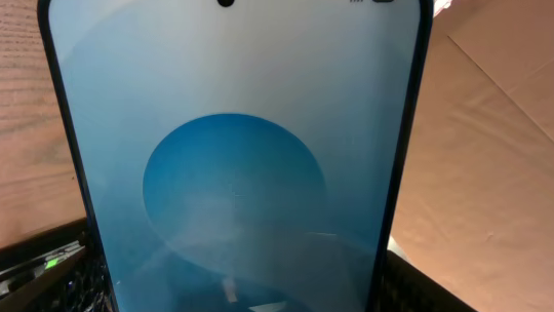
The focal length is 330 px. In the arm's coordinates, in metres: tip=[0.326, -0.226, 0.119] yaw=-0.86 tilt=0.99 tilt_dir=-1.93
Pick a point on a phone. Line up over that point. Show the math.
Phone: at (237, 71)
Where the gripper would land: (238, 267)
Offset right in the picture ≈ 0.025 m
Offset up in the picture ≈ 0.041 m
Picture right, in the arm's axes = (cos(yaw), sin(yaw)) = (cos(-0.86), sin(-0.86)) = (0.652, -0.758)
Picture up, in the arm's axes = (-sin(yaw), cos(yaw)) = (0.758, 0.652)
Move = offset right × picture right + offset up × picture up = 0.025 × (0.652, -0.758) + 0.041 × (0.758, 0.652) = (0.047, 0.008) m
New position = tip + move = (0.326, -0.226) + (0.047, 0.008) = (0.373, -0.218) m
Length of the move = √(0.047² + 0.008²) = 0.048 m
Lined up already (within 0.02 m)? 0.048 ≥ 0.02, so no
